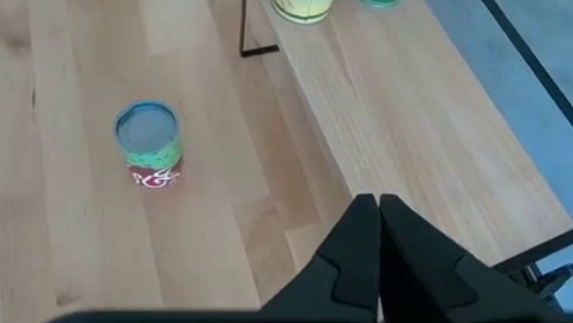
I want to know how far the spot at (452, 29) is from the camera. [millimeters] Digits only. 1976
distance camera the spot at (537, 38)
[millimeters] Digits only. 2032
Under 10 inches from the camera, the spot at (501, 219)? no
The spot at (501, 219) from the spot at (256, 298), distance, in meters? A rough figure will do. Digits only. 0.26
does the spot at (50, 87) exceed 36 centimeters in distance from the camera yes
